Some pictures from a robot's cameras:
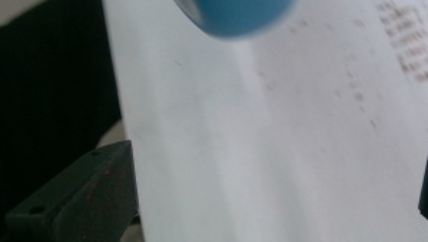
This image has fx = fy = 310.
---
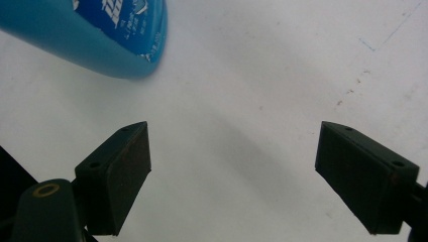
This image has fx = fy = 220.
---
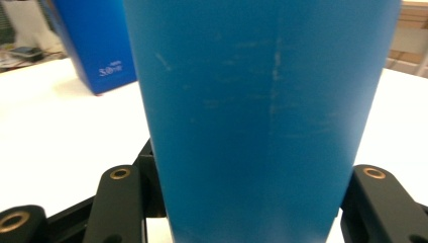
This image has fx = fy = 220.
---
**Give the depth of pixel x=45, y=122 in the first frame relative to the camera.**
367 millimetres

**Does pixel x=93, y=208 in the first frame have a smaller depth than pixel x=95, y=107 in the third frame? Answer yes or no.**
yes

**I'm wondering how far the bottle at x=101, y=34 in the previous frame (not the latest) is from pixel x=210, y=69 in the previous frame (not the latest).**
84 millimetres

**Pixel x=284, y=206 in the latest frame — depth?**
58 millimetres

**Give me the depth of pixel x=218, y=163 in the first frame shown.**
239 millimetres

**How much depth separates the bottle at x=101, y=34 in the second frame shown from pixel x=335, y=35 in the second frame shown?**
61 millimetres

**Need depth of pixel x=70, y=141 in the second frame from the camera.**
177 millimetres

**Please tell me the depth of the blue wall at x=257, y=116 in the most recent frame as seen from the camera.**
44 millimetres

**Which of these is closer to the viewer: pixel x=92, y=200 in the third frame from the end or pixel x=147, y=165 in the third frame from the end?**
pixel x=92, y=200 in the third frame from the end

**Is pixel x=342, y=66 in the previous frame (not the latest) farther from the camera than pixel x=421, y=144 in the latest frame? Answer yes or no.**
no

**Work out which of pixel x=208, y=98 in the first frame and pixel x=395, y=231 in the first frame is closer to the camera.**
pixel x=395, y=231 in the first frame

